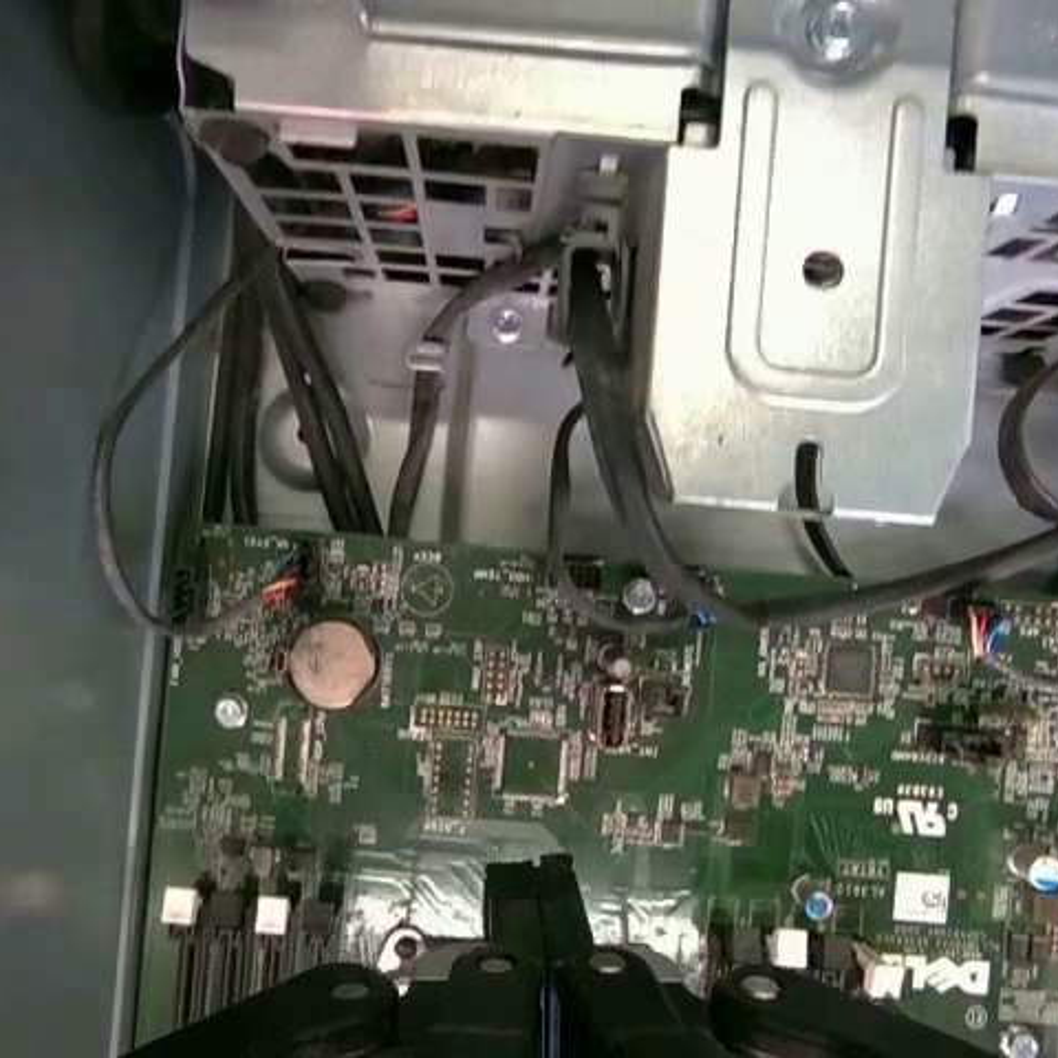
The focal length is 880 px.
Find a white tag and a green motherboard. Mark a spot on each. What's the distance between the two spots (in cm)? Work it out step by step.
White tag: at (922, 895), depth ≈ 20.8 cm
Green motherboard: at (441, 871), depth ≈ 20.7 cm
Gap in the image plane ≈ 11.5 cm
Depth gap = 20.8 - 20.7 = 0.1 cm
Distance = √(gap in the image plane² + depth gap²) = √(11.5² + 0.1²) = 11.5 cm
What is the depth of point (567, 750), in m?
0.208
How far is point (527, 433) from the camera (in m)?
0.222
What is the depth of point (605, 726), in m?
0.198
